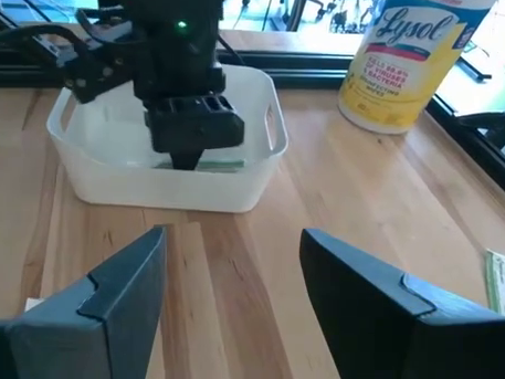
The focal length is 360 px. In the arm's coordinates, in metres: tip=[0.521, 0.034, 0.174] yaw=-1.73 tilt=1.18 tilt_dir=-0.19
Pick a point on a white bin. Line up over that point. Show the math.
White bin: at (255, 101)
Spot straight below the gripper: below the picture
Gap right in the picture ≈ 0.052 m
Gap up in the picture ≈ 0.285 m
Picture right, in the arm's axes = (cos(yaw), sin(yaw)) = (cos(-1.73), sin(-1.73)) = (-0.159, -0.987)
Picture up, in the arm's axes = (-sin(yaw), cos(yaw)) = (0.987, -0.159)
Move = gap right * picture right + gap up * picture up = 0.052 * (-0.159, -0.987) + 0.285 * (0.987, -0.159) = (0.273, -0.097) m
Target = tip + move = (0.521, 0.034) + (0.273, -0.097) = (0.794, -0.063) m
Length of the move = sqrt(0.273^2 + (-0.097)^2) = 0.290 m
Lined up before moving (within 0.02 m)? 0.290 >= 0.02, so no
